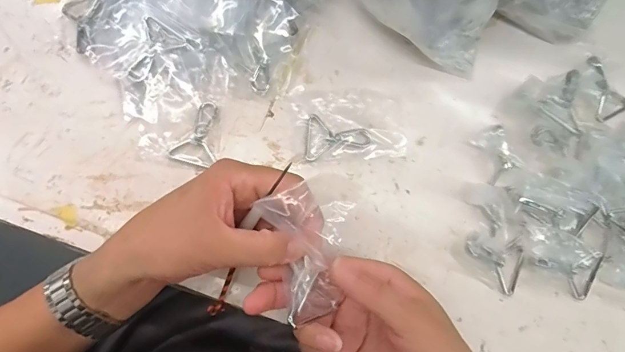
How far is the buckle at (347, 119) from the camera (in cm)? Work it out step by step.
Opposite edges: (295, 144), (406, 138)
Real span ≈ 10.8 cm
Span in the image = √((406 − 295)² + (144 − 138)²) = 111 px
Focal length ≈ 410 px
Distance = focal length × real span ÷ span in the image = 410 × 10.8 ÷ 111 = 39.9 cm
